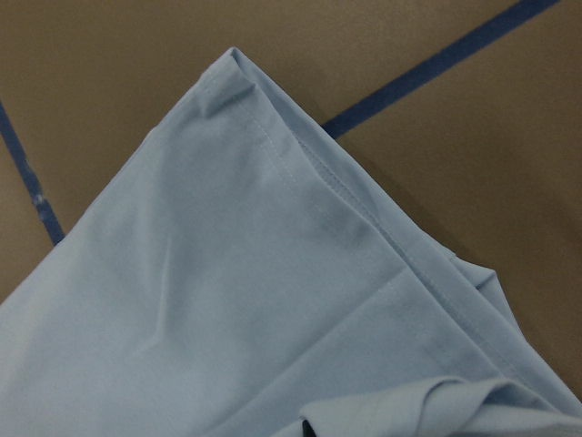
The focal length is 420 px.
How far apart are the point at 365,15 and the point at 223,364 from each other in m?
0.195

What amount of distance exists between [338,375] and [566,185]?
139mm

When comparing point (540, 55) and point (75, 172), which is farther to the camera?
point (75, 172)

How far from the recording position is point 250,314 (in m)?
0.221

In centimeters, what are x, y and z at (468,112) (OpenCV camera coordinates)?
(8.4, -5.0, 20.0)

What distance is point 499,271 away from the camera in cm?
19.6

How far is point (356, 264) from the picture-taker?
208mm

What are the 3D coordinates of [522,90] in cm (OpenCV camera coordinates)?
(10.7, -5.9, 19.5)

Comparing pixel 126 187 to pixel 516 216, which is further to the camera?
pixel 126 187

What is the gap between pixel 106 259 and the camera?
0.793 feet

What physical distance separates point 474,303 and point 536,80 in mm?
107

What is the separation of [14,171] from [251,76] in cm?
16.5

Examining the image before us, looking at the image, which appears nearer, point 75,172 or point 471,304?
point 471,304

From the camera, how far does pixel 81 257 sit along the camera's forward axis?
0.806 feet

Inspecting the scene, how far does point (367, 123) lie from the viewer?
21.1 cm

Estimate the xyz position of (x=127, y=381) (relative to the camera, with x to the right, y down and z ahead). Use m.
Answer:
(-0.093, 0.093, 0.238)

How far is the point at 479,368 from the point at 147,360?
173mm

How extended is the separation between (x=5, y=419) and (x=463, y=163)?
1.010 feet

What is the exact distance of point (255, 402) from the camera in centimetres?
22.0

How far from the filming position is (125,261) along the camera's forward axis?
23.9cm

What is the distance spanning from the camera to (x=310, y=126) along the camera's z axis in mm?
213
